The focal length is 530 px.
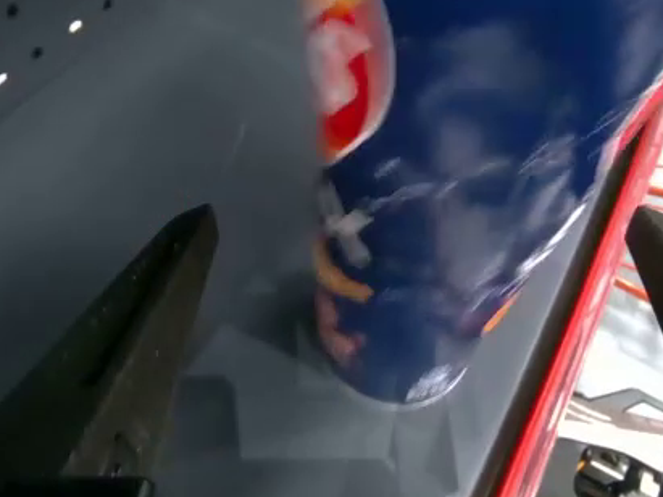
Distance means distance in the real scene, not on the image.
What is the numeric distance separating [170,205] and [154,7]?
0.145m

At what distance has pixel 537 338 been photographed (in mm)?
229

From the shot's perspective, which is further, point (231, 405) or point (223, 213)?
point (223, 213)

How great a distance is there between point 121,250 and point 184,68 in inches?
4.63

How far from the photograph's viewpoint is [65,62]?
0.973 ft

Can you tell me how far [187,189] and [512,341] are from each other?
0.548ft

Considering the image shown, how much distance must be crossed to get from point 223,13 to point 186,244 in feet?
0.864

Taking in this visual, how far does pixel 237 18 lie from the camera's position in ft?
1.081

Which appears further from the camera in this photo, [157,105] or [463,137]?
[157,105]

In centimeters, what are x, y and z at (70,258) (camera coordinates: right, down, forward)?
(-11.2, 0.5, 24.1)

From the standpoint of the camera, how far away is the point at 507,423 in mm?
210

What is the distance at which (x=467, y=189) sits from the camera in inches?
3.69

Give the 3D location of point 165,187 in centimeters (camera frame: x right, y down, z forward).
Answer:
(-7.8, -2.9, 26.2)

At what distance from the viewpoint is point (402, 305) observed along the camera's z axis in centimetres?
13.6

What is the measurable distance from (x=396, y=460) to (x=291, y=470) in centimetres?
4.0

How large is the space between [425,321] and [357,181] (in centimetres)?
5.6

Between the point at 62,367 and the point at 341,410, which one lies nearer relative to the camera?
the point at 62,367

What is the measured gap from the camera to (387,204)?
103mm

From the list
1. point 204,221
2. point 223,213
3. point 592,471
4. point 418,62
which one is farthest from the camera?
point 592,471

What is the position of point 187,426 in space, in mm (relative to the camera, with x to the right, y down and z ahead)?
(-54, 68, 207)

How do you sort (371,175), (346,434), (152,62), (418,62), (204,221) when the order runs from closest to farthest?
(418,62)
(371,175)
(204,221)
(346,434)
(152,62)

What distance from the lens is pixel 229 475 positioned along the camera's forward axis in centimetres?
19.8

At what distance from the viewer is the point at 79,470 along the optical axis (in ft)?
0.241
